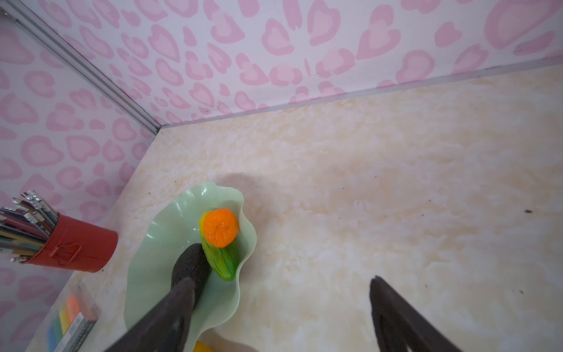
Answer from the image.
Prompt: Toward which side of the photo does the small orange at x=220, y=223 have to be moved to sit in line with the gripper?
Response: right

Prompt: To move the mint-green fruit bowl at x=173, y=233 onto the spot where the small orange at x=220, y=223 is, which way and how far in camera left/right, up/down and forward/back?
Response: 113 mm right / 39 mm up / 89 mm back

